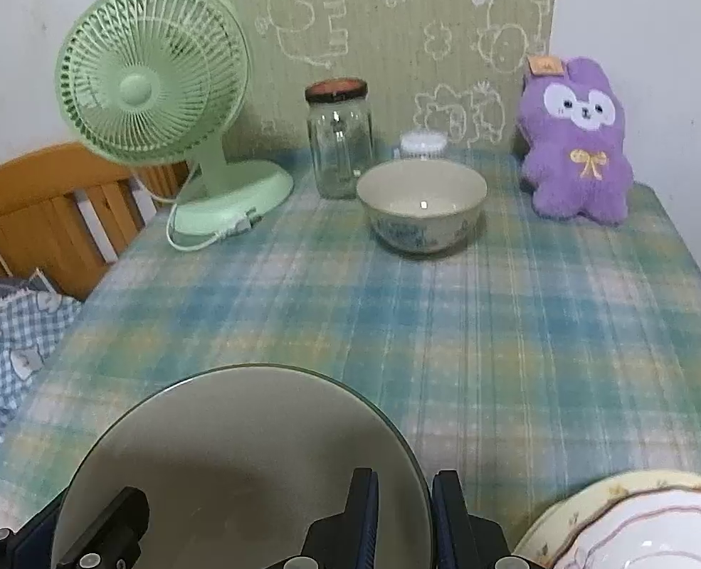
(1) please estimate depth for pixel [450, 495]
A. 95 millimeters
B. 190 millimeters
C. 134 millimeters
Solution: A
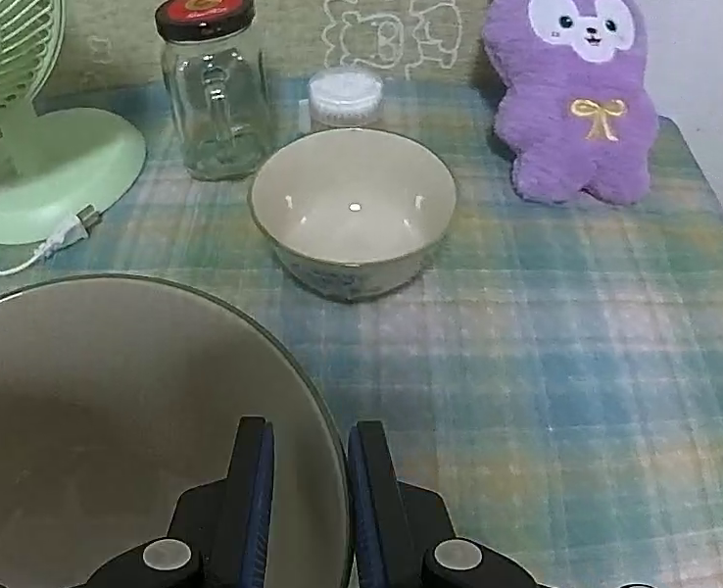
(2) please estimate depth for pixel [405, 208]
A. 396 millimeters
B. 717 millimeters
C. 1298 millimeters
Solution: A
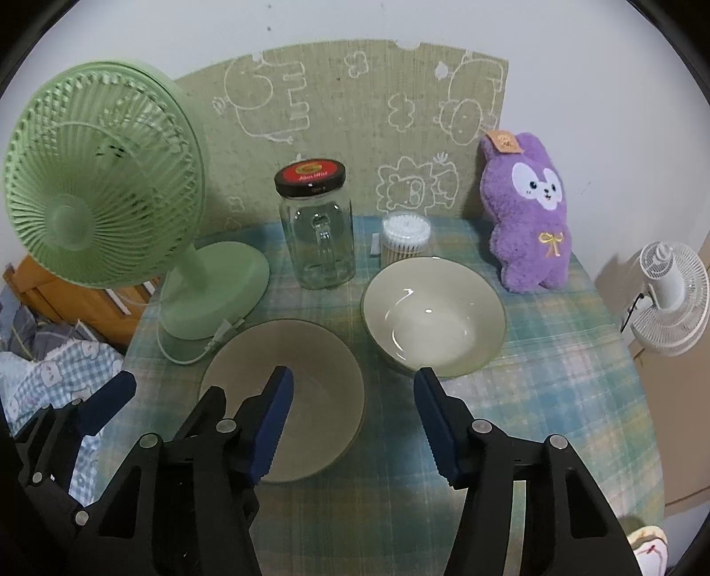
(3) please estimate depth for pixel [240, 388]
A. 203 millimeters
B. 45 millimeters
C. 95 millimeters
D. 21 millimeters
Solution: A
